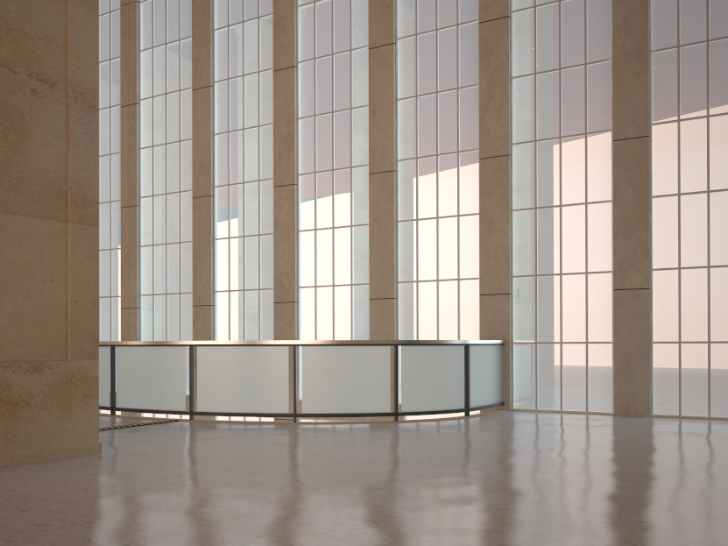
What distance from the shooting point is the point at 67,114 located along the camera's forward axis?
1174cm

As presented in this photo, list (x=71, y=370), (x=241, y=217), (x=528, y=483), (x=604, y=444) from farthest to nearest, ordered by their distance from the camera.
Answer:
(x=241, y=217)
(x=604, y=444)
(x=71, y=370)
(x=528, y=483)

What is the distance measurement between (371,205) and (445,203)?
220cm

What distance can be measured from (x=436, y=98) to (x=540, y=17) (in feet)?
10.5

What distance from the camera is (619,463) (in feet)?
35.6

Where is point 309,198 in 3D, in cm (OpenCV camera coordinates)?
(-161, -218, 2315)

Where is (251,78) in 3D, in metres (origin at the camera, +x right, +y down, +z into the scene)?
(-3.49, -6.01, 24.58)

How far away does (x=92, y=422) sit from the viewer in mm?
11668

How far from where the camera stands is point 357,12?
22.8 meters

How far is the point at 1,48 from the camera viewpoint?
10.8m

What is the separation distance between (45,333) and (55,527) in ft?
15.8

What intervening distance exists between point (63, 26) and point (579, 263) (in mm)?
12593

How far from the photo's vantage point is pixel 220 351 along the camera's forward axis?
54.7 feet

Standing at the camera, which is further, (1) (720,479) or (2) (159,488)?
(1) (720,479)

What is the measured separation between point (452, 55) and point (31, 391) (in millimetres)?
14589

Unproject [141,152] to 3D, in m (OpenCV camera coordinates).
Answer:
(-7.64, -4.13, 26.80)

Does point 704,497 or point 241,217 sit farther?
point 241,217

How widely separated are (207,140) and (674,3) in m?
13.9

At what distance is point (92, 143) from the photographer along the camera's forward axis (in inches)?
476

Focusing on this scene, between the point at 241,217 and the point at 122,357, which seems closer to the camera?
the point at 122,357

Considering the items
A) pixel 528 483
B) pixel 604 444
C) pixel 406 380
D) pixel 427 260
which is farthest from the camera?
pixel 427 260

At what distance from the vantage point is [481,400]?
18.2m

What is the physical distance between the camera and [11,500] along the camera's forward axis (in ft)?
26.4
